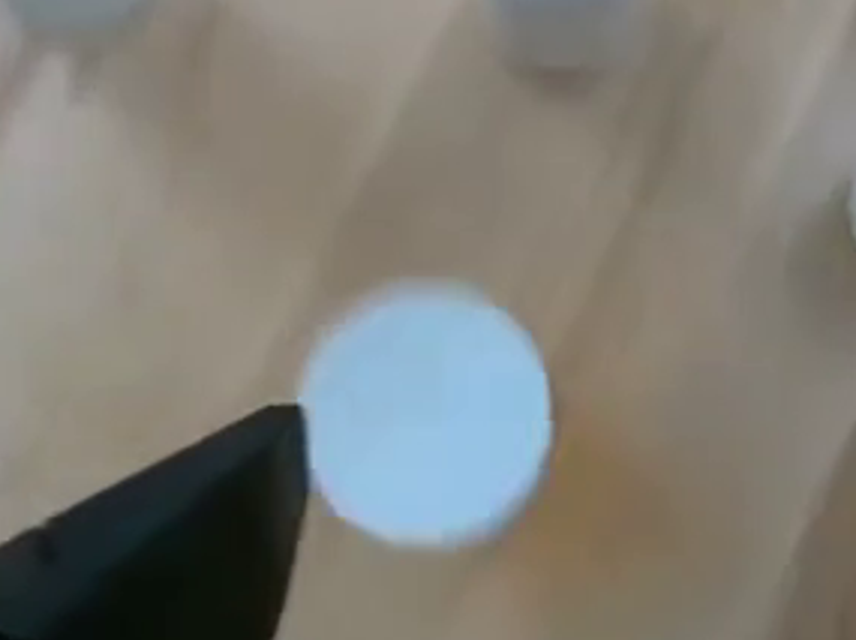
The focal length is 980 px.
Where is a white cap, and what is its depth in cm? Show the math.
Pixel: (428, 389)
Edge pixels: (426, 283), (426, 545)
Apparent size = 545 - 283 = 262 px
Real size ~ 4.5 cm
Distance = focal length * real size / apparent size = 980 * 4.5 / 262 = 16.8 cm
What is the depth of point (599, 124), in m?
0.243
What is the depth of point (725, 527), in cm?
23.1
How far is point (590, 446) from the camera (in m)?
0.234
